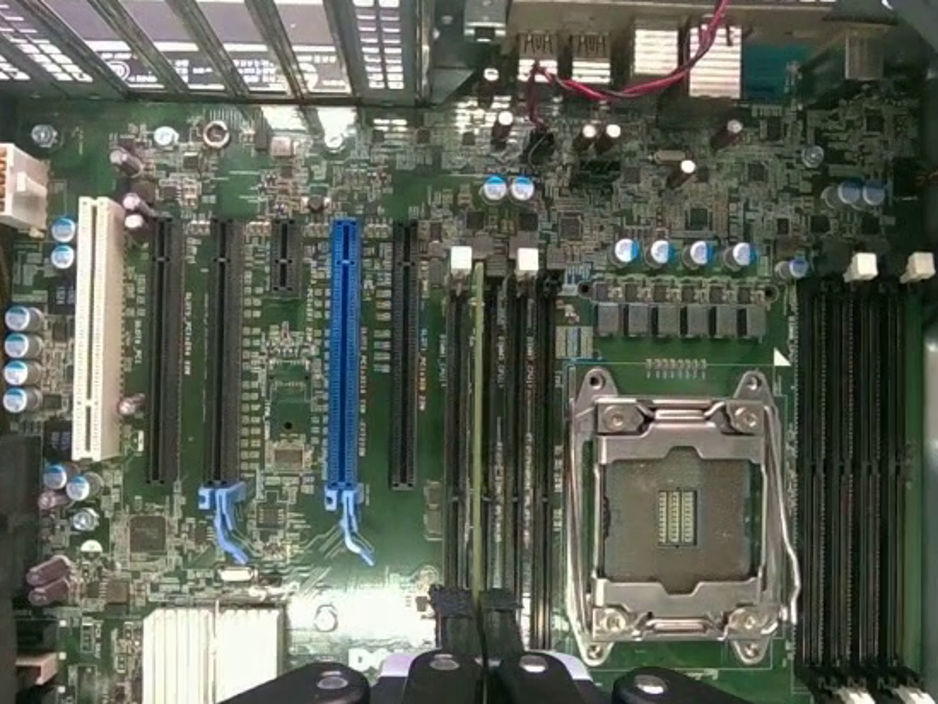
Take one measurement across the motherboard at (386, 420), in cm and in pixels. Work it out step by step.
True size ≈ 32.1 cm
Opposite edges: (12, 420), (918, 420)
Size in the image = 918 - 12 = 906 px
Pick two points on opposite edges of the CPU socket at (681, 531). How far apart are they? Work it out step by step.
True size ≈ 8.4 cm
Opposite edges: (681, 397), (681, 638)
Size in the image = 638 - 397 = 241 px
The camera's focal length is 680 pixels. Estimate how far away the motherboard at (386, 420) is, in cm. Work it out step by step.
Distance from the camera = focal length * true size / size in the image = 680 * 32.1 / 906 = 24.1 cm
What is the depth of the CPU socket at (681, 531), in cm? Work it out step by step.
Distance from the camera = focal length * true size / size in the image = 680 * 8.4 / 241 = 23.7 cm
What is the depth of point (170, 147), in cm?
23.5
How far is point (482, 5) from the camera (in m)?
0.207
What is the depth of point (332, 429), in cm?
22.7
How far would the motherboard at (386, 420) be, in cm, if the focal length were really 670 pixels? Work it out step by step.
Distance from the camera = focal length * true size / size in the image = 670 * 32.1 / 906 = 23.7 cm
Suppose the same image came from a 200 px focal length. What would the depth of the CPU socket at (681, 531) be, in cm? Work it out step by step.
Distance from the camera = focal length * true size / size in the image = 200 * 8.4 / 241 = 7.0 cm
